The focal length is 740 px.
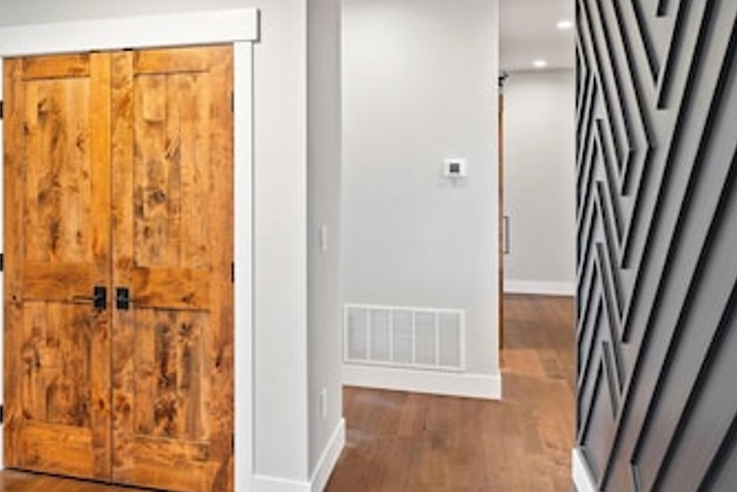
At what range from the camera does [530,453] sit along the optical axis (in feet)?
13.6

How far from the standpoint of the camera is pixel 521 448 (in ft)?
13.8

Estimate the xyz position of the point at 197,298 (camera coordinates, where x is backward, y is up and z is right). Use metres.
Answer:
(-3.26, -0.24, -0.77)

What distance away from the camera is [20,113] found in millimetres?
3319

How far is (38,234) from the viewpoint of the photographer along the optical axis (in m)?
3.36

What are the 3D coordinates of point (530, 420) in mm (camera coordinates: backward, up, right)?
(-4702, -1010, 917)

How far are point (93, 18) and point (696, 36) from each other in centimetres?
252

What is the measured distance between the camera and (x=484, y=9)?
194 inches

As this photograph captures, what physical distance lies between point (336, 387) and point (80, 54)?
2174mm

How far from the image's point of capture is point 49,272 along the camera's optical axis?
132 inches

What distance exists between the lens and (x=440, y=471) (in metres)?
3.82

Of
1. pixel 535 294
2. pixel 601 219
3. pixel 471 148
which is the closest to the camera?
pixel 601 219

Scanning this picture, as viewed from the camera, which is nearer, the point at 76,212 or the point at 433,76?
the point at 76,212

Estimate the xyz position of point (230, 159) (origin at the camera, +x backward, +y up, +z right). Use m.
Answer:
(-3.19, 0.38, -0.61)

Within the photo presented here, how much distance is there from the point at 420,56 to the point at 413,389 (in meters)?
2.25

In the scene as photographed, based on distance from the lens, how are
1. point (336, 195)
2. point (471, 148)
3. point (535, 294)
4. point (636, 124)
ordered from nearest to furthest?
1. point (636, 124)
2. point (336, 195)
3. point (471, 148)
4. point (535, 294)

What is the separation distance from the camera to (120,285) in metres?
3.30

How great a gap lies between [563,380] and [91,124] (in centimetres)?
383

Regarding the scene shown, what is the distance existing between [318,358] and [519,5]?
353 centimetres

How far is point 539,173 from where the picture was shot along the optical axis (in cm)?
937

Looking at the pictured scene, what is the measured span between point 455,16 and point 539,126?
455 cm

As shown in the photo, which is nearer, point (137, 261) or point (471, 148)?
point (137, 261)

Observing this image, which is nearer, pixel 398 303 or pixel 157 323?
pixel 157 323
